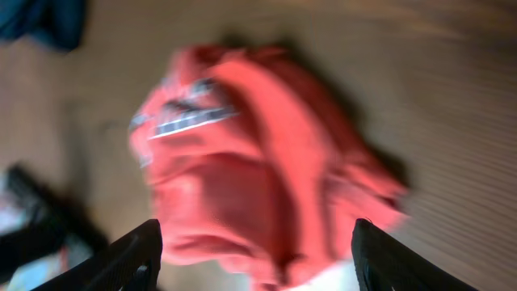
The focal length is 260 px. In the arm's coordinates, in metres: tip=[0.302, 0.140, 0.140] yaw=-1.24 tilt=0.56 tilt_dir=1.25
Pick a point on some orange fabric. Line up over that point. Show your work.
Orange fabric: pixel (266, 178)
Spot straight below the gripper: (321, 181)
Error right in the picture ≈ -0.039 m
Error up in the picture ≈ 0.000 m
Picture right, in the arm's axes = (cos(yaw), sin(yaw)) = (cos(-1.24), sin(-1.24)) = (0.325, -0.946)
Picture up, in the arm's axes = (-sin(yaw), cos(yaw)) = (0.946, 0.325)
Move = error right * picture right + error up * picture up = -0.039 * (0.325, -0.946) + 0.000 * (0.946, 0.325) = (-0.013, 0.037) m
Target = tip + move = (0.302, 0.140) + (-0.013, 0.037) = (0.289, 0.177) m
Distance to move = sqrt((-0.013)^2 + 0.037^2) = 0.039 m
Already lined up (within 0.02 m)? 0.039 >= 0.02, so no
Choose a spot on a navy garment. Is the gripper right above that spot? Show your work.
Navy garment: pixel (49, 19)
Spot straight below the gripper: (321, 181)
Error right in the picture ≈ -0.361 m
Error up in the picture ≈ 0.172 m
Picture right, in the arm's axes = (cos(yaw), sin(yaw)) = (cos(-1.24), sin(-1.24)) = (0.325, -0.946)
Picture up, in the arm's axes = (-sin(yaw), cos(yaw)) = (0.946, 0.325)
Move = error right * picture right + error up * picture up = -0.361 * (0.325, -0.946) + 0.172 * (0.946, 0.325) = (0.045, 0.397) m
Target = tip + move = (0.302, 0.140) + (0.045, 0.397) = (0.347, 0.537) m
Distance to move = sqrt(0.045^2 + 0.397^2) = 0.400 m
Lined up (within 0.02 m)? 0.400 >= 0.02, so no
